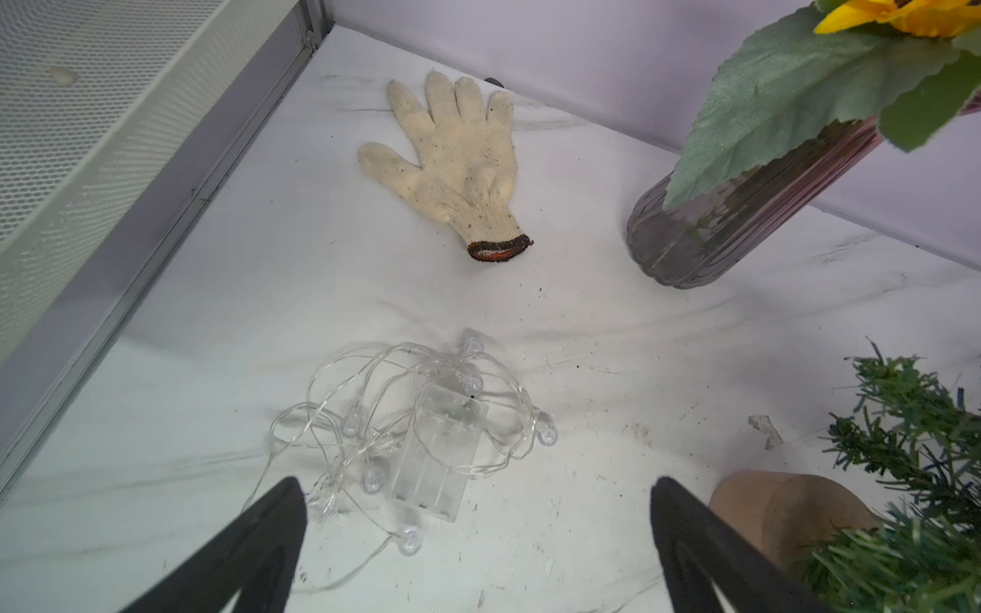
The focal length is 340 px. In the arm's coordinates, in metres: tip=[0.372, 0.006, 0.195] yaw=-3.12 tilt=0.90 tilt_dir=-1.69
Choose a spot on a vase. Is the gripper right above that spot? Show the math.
Vase: pixel (686, 243)
Where the gripper would land: (444, 478)
Gap right in the image ~ 0.198 m
Gap up in the image ~ 0.170 m
Image right, in the arm's axes = (cos(yaw), sin(yaw)) = (cos(-3.12), sin(-3.12)) = (-1.000, -0.022)
Image up, in the arm's axes = (-sin(yaw), cos(yaw)) = (0.022, -1.000)
Move = gap right * image right + gap up * image up = 0.198 * (-1.000, -0.022) + 0.170 * (0.022, -1.000) = (-0.194, -0.174) m
Goal = tip + move = (0.372, 0.006) + (-0.194, -0.174) = (0.178, -0.168) m
Length of the move = sqrt((-0.194)**2 + (-0.174)**2) = 0.261 m
Lined up (within 0.02 m)? 0.261 >= 0.02, so no
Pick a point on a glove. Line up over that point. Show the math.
Glove: pixel (461, 186)
Where the gripper would land: (444, 478)
Gap right in the image ~ 0.006 m
Gap up in the image ~ 0.242 m
Image right, in the arm's axes = (cos(yaw), sin(yaw)) = (cos(-3.12), sin(-3.12)) = (-1.000, -0.022)
Image up, in the arm's axes = (-sin(yaw), cos(yaw)) = (0.022, -1.000)
Move = gap right * image right + gap up * image up = 0.006 * (-1.000, -0.022) + 0.242 * (0.022, -1.000) = (-0.001, -0.242) m
Goal = tip + move = (0.372, 0.006) + (-0.001, -0.242) = (0.371, -0.236) m
Length of the move = sqrt((-0.001)**2 + (-0.242)**2) = 0.242 m
Lined up before moving (within 0.02 m)? 0.242 >= 0.02, so no
